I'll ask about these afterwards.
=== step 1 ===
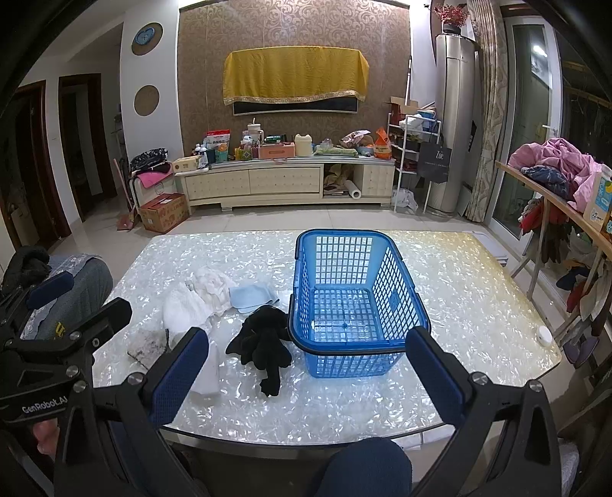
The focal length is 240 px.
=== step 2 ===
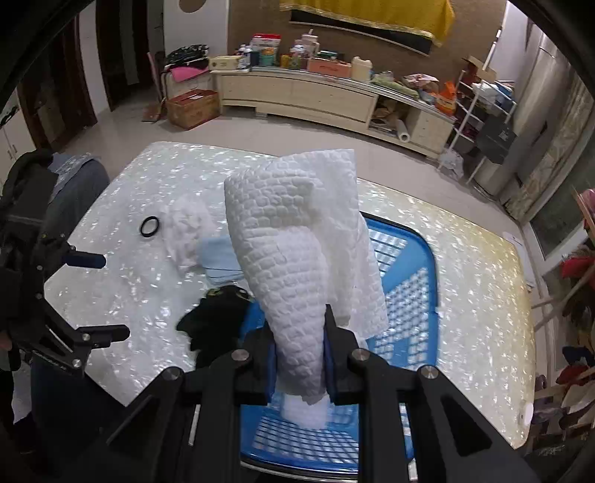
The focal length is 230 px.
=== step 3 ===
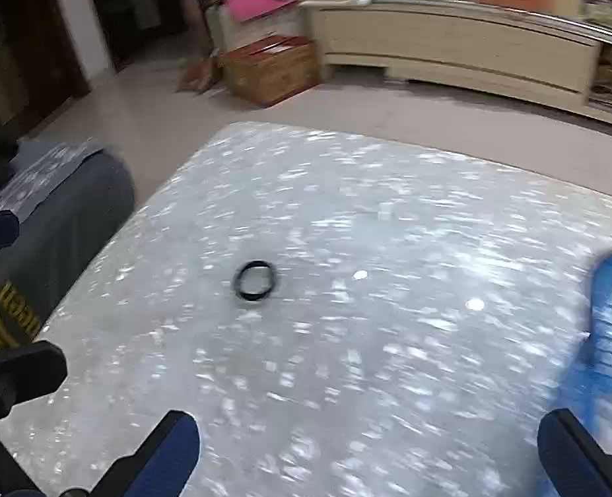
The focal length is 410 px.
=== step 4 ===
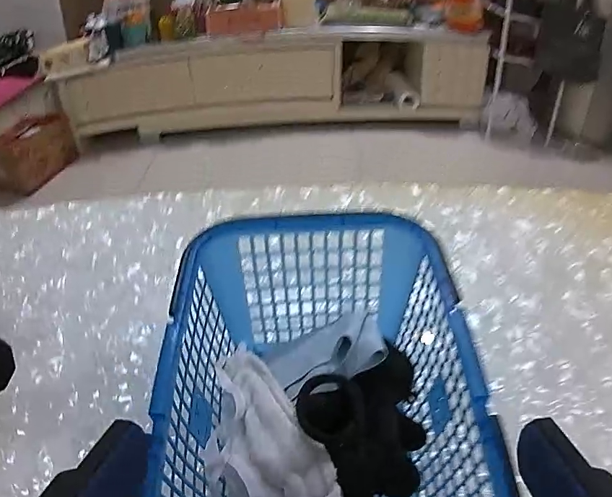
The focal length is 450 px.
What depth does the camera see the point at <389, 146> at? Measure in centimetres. roughly 162.7cm
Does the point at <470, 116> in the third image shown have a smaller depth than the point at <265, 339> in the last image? no
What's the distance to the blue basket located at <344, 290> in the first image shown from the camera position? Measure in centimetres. roughly 50.0cm
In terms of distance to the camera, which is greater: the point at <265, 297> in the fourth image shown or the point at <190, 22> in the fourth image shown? the point at <190, 22> in the fourth image shown
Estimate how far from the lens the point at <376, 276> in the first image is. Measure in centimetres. roughly 46.7cm
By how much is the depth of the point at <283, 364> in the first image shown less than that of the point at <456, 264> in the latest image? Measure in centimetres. 16.7cm
